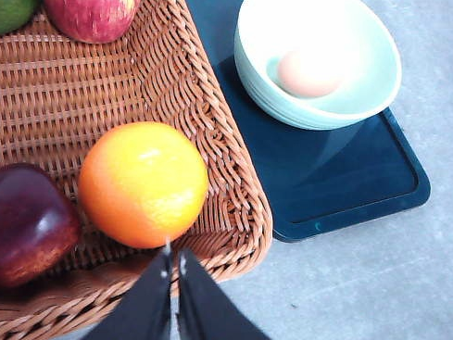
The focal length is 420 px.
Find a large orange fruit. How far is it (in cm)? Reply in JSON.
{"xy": [143, 181], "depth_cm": 23.3}
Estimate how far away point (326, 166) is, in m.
0.353
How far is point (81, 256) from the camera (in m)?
0.264
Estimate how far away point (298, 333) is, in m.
0.288
